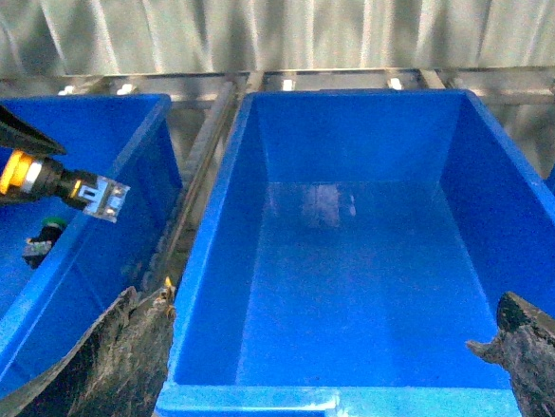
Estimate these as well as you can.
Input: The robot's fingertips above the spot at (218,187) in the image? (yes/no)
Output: No.
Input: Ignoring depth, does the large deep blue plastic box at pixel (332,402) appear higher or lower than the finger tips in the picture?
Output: Lower.
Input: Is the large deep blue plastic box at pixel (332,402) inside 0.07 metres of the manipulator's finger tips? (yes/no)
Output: No.
